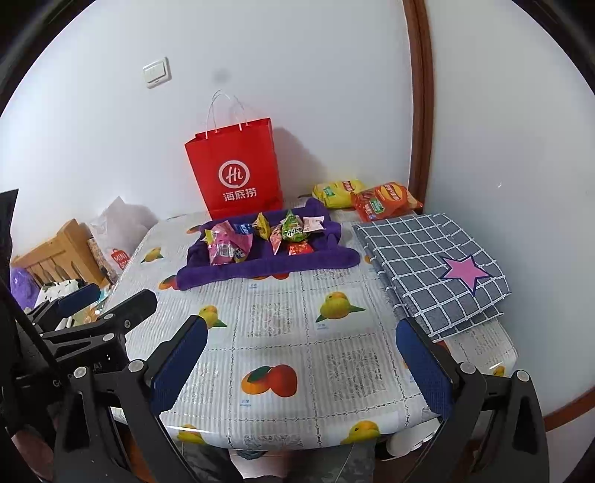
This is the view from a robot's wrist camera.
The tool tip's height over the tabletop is 216 mm.
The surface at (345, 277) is 0 mm above the tabletop.
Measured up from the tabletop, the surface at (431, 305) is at 34 mm.
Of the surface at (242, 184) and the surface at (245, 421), the surface at (245, 421) is lower.
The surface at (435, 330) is 28 mm above the tabletop.
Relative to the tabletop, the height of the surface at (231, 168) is 169 mm.
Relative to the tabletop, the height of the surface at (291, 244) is 25 mm.
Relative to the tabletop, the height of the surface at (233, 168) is 168 mm.
